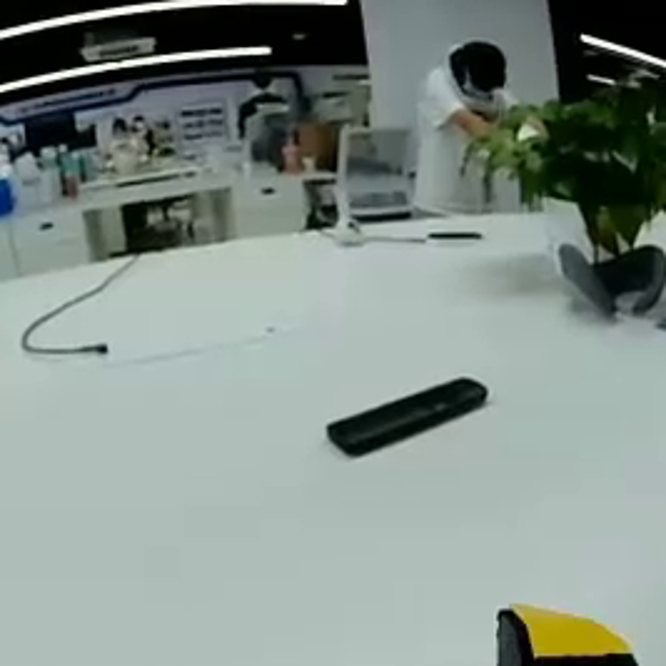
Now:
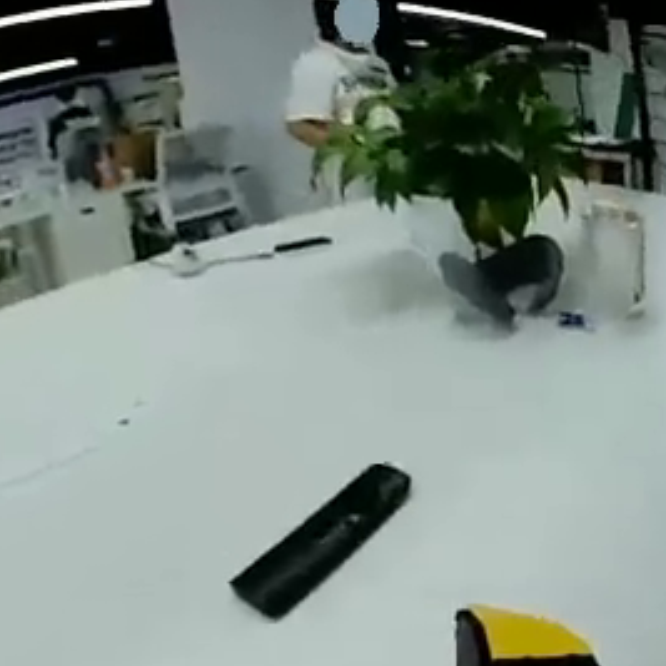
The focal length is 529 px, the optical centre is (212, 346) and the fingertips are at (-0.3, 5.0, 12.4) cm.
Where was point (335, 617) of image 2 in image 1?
[403, 468]
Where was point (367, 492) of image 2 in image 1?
[450, 393]
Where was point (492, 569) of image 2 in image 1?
[544, 490]
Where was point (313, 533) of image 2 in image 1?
[401, 409]
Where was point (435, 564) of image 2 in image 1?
[497, 463]
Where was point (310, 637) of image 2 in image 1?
[379, 477]
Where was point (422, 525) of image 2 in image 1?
[494, 430]
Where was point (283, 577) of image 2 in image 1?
[370, 433]
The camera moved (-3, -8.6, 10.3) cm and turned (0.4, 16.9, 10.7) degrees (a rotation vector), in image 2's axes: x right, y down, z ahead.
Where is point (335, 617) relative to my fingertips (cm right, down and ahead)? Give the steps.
Match in image 1: (403, 468)
Lens distortion: too large to triangulate
Depth ≈ 27.9 cm
Right of the camera ≈ 7.3 cm
Down from the camera ≈ 16.1 cm
Offset = (right, down, depth) − fingertips = (7.3, 16.1, 27.9) − (-0.3, 5.0, 12.4) = (7.6, 11.1, 15.5) cm
Would closing now pinch that exact spot? no
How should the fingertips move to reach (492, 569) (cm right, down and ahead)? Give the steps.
Match in image 1: (544, 490)
Lens distortion: too large to triangulate
Depth ≈ 27.8 cm
Right of the camera ≈ 17.6 cm
Down from the camera ≈ 14.1 cm
Offset = (right, down, depth) − fingertips = (17.6, 14.1, 27.8) − (-0.3, 5.0, 12.4) = (17.9, 9.1, 15.4) cm
Would closing now pinch that exact spot? no
